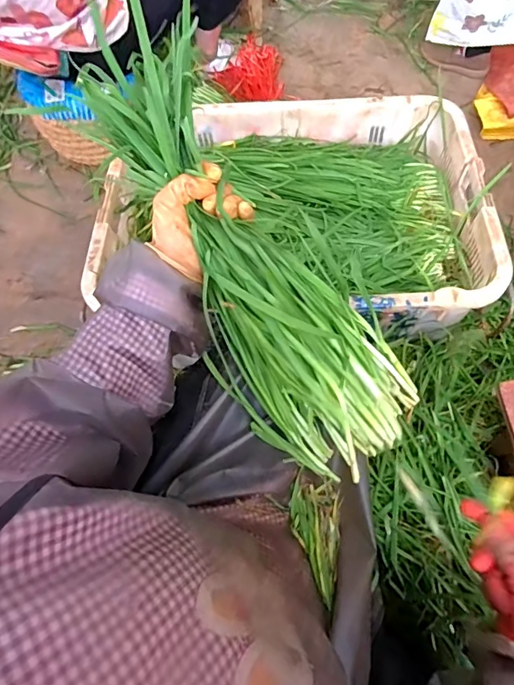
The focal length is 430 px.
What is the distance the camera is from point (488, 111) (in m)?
1.155

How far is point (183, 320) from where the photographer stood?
41.4cm

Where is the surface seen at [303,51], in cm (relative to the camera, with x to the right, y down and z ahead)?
(16.3, -101.1, 139.3)

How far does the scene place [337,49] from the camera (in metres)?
1.387

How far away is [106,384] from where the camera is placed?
1.332 feet

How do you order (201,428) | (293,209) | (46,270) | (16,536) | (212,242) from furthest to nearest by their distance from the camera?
(46,270) → (293,209) → (201,428) → (212,242) → (16,536)

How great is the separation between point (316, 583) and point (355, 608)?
0.156 feet

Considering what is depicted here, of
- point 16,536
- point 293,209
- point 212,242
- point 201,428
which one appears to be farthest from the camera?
point 293,209

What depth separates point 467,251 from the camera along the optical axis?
2.470 feet

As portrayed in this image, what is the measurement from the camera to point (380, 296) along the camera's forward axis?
63.9cm

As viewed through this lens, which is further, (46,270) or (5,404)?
(46,270)

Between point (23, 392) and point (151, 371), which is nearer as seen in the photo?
point (23, 392)

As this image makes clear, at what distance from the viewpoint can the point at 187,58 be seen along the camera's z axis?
0.380 m

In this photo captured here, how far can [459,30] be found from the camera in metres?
1.096

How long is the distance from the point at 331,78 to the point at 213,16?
0.455 meters

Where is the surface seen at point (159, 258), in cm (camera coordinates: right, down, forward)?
(-8.7, -7.9, 39.7)

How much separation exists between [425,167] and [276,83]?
2.426 ft

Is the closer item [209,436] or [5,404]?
[5,404]

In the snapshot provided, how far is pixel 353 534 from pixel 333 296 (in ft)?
0.882

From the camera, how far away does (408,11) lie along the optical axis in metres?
1.427

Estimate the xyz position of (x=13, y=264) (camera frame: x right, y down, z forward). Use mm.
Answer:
(-635, -216, 1184)

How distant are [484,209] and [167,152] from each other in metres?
0.553

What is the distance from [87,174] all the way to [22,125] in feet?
0.946
